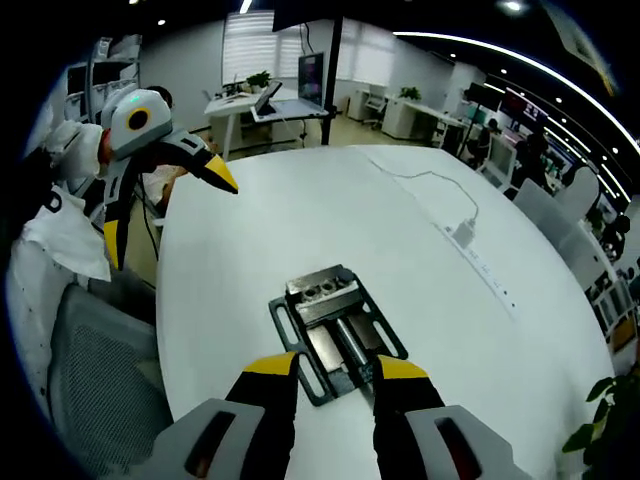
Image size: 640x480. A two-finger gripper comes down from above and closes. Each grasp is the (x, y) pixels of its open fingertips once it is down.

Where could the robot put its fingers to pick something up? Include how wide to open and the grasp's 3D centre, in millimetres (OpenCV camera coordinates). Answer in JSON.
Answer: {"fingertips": [[457, 220], [476, 240]], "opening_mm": 61, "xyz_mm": [286, -54, 377]}

